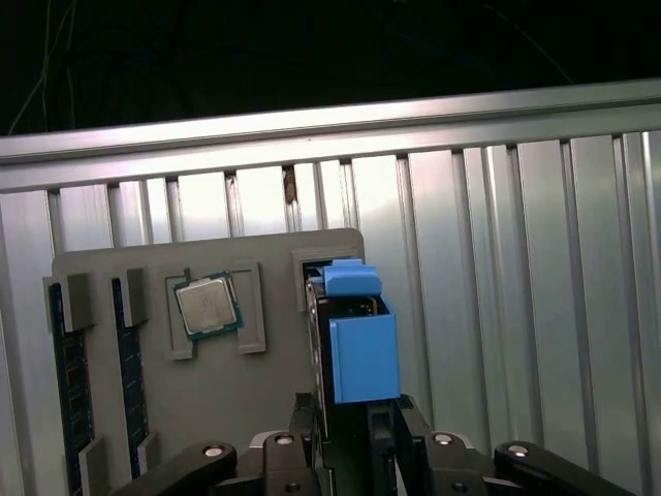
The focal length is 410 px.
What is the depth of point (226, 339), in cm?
27.3
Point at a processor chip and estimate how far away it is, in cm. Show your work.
Location: (208, 300)
Opposite edges: (181, 313), (236, 298)
Span in the image = √((236 − 181)² + (313 − 298)²) = 57 px
Real span ≈ 3.6 cm
Distance from the camera = focal length × real span / span in the image = 410 × 3.6 / 57 = 25.9 cm
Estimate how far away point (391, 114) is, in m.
0.283
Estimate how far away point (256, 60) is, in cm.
106.0
